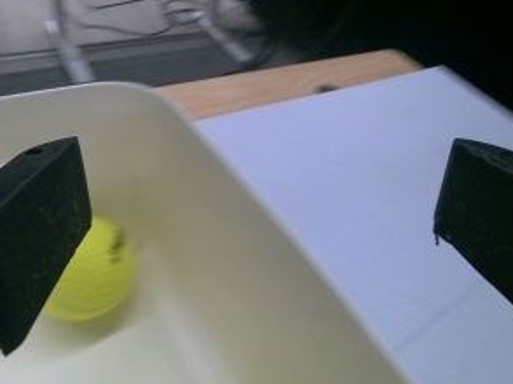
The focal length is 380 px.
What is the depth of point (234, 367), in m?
0.240
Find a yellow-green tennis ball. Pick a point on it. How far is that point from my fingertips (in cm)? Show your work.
Where the fingertips would meet: pixel (255, 170), depth ≈ 10.8 cm
Yellow-green tennis ball: pixel (93, 287), depth ≈ 23.3 cm
Ahead = object depth − fingertip depth = 23.3 − 10.8 = 12.5 cm
Right of the fingertips ≈ -9.5 cm
Down from the fingertips ≈ 6.7 cm
Distance = √(ahead² + right² + down²) = √(12.5² + (-9.5)² + 6.7²) = 17.1 cm
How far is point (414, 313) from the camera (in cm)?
31.6
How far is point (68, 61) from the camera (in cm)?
156.7
